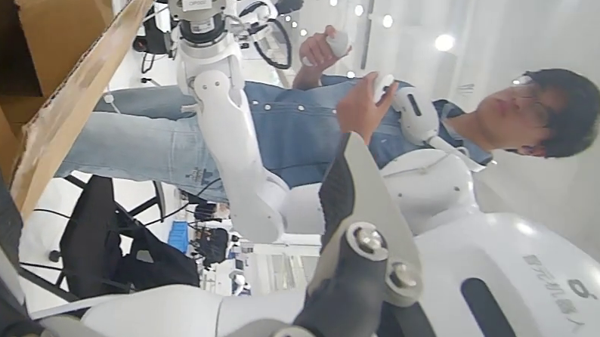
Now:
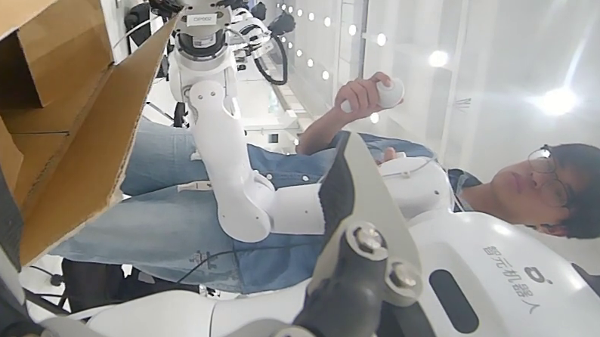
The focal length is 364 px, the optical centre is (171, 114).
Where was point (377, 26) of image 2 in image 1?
[384, 7]
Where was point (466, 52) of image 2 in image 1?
[473, 37]
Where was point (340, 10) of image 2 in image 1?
out of view
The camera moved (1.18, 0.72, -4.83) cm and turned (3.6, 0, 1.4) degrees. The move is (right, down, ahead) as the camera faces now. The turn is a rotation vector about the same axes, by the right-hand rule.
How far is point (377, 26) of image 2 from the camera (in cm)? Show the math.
In image 1: (384, 7)
Lens distortion: small
Without the rotation = (384, 7) rotated by (-3.6, 0, -1.4) degrees = (378, 26)
Disparity in x = 378 − 377 = 1 px, too small to triangulate
Estimated depth ≈ 678.6 cm
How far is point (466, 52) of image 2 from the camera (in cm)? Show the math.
In image 1: (473, 37)
Lens distortion: too large to triangulate
Estimated depth ≈ 603.0 cm
